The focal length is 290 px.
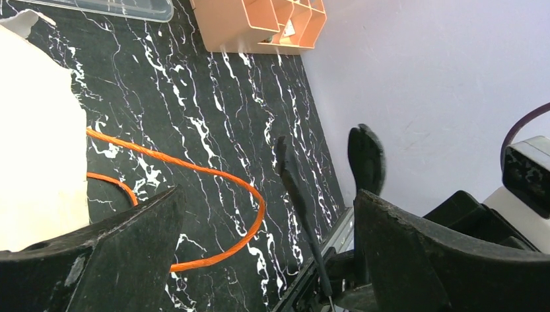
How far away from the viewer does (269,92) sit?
562mm

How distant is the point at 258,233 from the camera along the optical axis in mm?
462

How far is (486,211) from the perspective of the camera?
20.8 cm

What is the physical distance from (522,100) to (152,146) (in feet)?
2.226

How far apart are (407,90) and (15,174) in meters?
0.695

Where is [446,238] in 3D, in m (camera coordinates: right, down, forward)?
(0.048, 0.023, 0.080)

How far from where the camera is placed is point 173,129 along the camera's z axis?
362 mm

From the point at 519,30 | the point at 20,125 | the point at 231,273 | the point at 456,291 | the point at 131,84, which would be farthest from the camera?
the point at 519,30

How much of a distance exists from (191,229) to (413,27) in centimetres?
60.7

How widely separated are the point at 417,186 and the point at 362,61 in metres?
0.335

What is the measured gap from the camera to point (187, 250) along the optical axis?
347 millimetres

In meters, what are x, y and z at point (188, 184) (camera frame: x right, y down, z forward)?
(-0.111, 0.037, 0.366)

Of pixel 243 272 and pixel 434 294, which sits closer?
pixel 434 294

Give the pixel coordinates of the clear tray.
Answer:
(129, 5)

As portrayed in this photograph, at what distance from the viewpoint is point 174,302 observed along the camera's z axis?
0.321m

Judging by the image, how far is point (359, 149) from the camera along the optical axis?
0.520ft

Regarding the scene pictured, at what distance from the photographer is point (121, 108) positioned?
31.1 cm

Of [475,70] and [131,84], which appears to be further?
[475,70]
